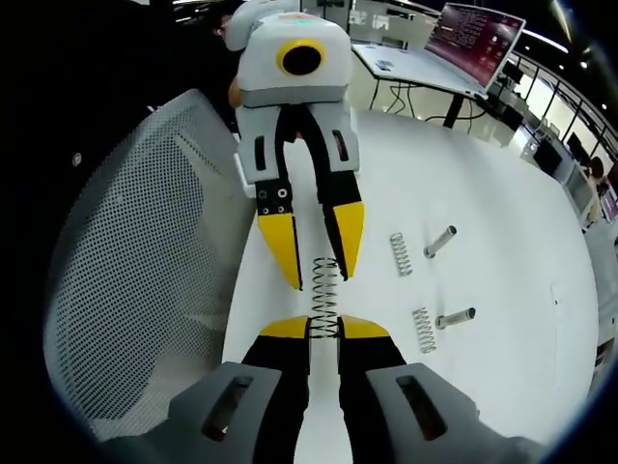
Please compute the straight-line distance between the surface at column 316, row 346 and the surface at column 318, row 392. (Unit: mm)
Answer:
About 50 mm
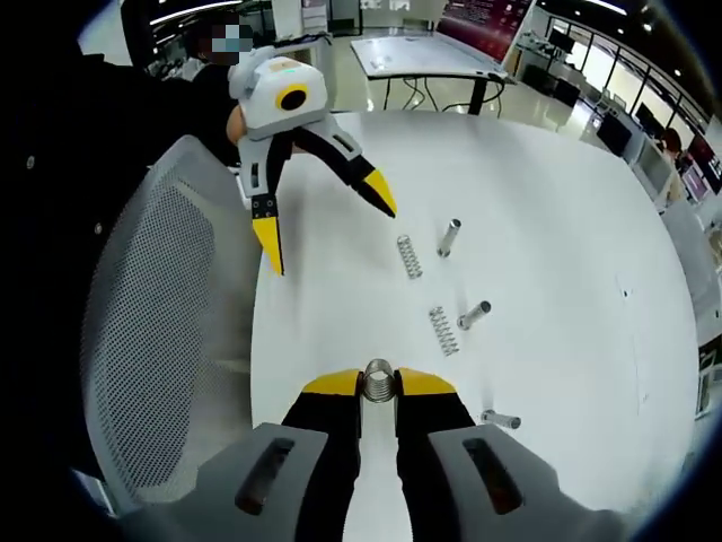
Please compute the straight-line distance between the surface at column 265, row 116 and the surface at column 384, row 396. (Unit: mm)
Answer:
About 212 mm
